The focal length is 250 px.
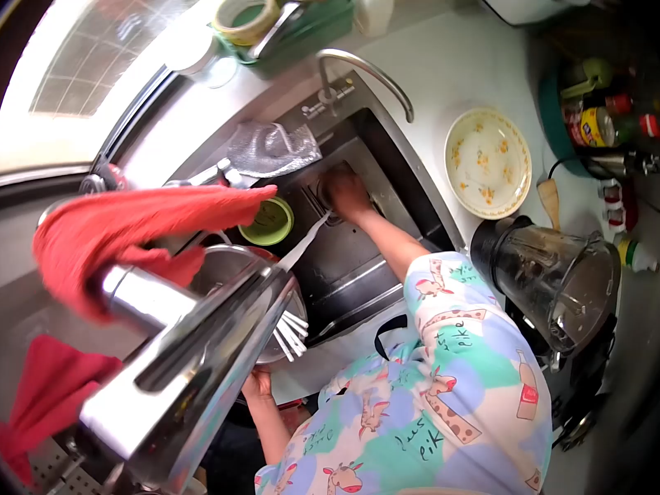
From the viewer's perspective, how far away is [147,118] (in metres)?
0.357

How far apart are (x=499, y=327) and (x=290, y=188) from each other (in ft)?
1.958

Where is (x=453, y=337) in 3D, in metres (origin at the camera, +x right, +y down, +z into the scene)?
(0.117, 0.084, 0.208)

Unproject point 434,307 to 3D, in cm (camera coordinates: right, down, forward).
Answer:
(12.0, 6.8, 26.7)

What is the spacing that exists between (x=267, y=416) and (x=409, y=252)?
1.387ft

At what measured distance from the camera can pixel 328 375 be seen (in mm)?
551

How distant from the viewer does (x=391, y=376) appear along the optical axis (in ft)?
0.965

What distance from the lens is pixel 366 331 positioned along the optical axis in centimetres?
50.9

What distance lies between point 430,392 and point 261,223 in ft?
1.714

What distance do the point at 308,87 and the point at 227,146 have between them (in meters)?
0.190

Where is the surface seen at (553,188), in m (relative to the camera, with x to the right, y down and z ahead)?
(0.497, -0.128, 0.387)

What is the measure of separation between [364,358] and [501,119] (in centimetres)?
55.7

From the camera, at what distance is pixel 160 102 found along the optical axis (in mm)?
345

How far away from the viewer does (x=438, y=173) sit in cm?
42.2

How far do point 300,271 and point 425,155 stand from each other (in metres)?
0.505

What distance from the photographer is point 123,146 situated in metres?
0.370

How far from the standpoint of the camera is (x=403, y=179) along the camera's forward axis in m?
0.605

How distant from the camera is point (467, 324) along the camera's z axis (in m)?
0.209
